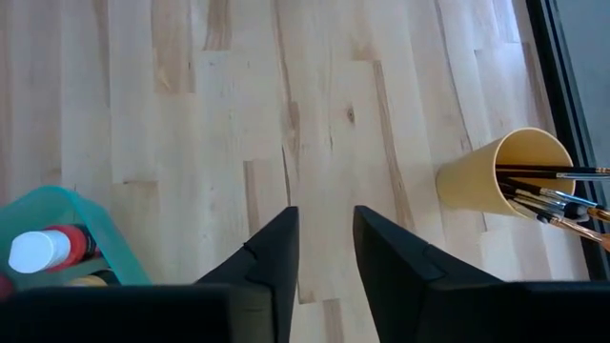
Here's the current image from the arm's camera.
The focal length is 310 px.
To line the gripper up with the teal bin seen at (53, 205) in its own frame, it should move 23.2 cm left and 7.0 cm down.
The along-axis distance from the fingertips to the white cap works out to 7.6 cm.
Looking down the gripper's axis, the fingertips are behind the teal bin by 14.6 cm.
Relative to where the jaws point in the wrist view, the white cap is 6.5 cm down.
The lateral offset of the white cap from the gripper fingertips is 18.6 cm left.
